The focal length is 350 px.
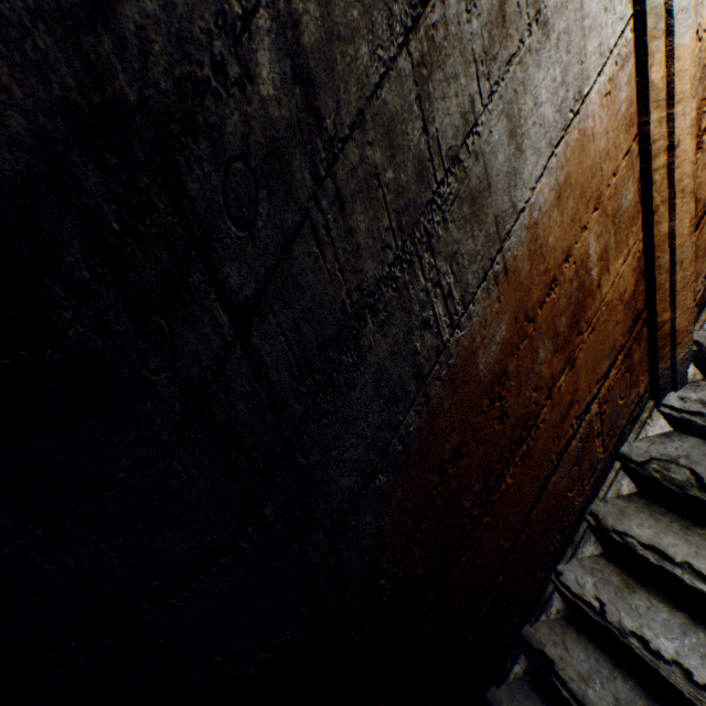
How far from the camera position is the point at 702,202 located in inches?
56.8

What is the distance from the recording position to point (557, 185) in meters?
1.10

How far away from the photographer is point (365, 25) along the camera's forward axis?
2.43 ft

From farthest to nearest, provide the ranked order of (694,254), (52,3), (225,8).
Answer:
(694,254) > (225,8) > (52,3)

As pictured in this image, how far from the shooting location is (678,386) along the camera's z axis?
61.6 inches

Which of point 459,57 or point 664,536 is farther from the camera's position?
point 664,536

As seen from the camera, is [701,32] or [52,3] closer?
[52,3]

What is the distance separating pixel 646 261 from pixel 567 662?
160 cm

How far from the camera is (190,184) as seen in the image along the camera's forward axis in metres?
0.64

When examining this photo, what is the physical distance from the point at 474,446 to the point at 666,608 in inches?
38.9

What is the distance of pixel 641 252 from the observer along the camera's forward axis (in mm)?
1348

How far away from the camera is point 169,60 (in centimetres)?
55

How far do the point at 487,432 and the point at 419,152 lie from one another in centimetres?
89

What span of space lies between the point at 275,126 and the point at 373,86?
27cm

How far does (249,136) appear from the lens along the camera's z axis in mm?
679

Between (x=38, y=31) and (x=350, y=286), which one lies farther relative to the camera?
(x=350, y=286)

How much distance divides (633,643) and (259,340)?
1.70 metres

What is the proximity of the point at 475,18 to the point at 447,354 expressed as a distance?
2.80 ft

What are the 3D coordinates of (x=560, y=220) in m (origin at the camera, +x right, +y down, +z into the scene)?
(0.67, -0.43, 1.14)

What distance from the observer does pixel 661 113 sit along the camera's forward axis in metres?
1.17

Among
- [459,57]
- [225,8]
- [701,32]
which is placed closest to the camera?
[225,8]

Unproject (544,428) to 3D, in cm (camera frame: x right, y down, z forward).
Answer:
(72, 28, 133)

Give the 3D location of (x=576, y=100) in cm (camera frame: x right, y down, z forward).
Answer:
(67, -76, 106)
